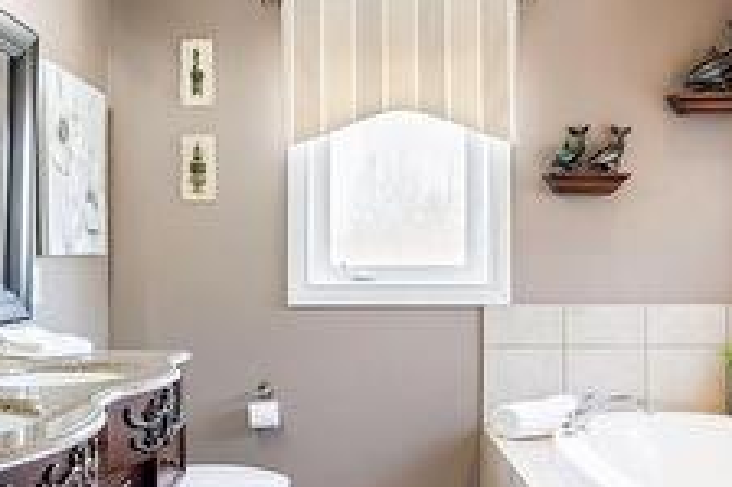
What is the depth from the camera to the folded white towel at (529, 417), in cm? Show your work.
Edges: (487, 423), (579, 409)
Actual size across the line of sight: about 32.3 cm
Apparent size = sqrt((579 - 487)^2 + (423 - 409)^2) = 93 px
Focal length: about 860 px
Depth = focal length * actual size / apparent size = 860 * 32.3 / 93 = 298.7 cm
